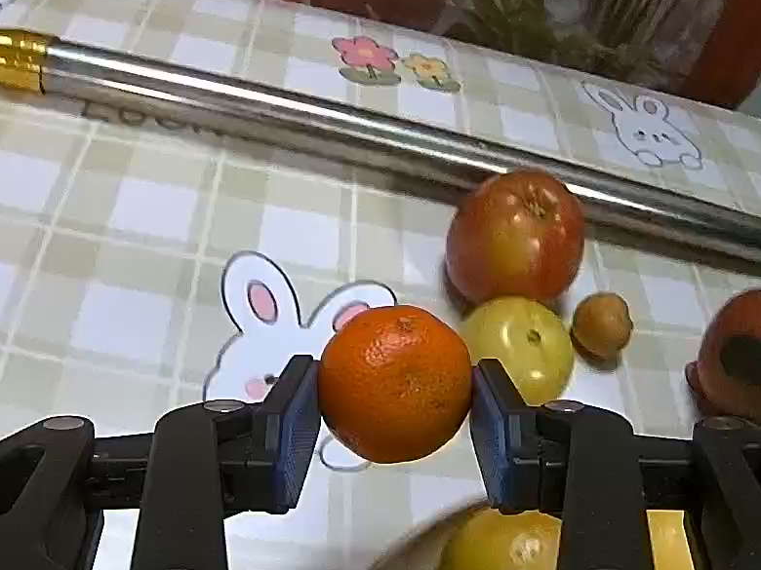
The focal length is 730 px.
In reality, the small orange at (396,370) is 2.9 cm wide.
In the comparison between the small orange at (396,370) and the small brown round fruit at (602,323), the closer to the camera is the small orange.
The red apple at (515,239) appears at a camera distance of 29.0 cm.
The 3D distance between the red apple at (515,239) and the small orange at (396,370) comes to 16.8 cm.
